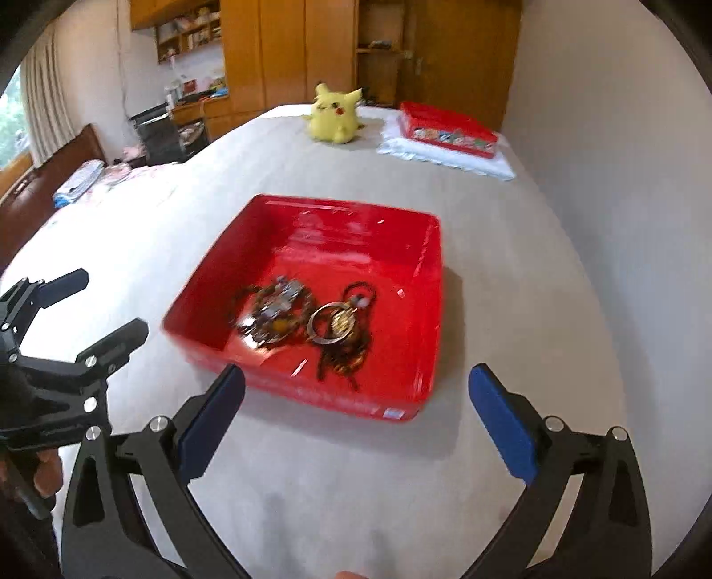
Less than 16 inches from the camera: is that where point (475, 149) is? no
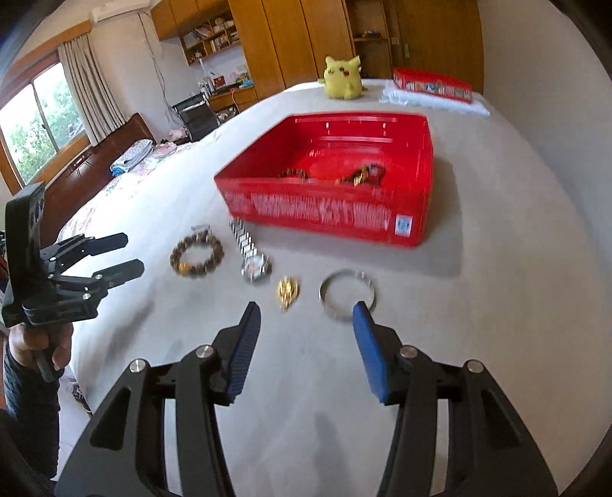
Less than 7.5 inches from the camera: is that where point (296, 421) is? yes
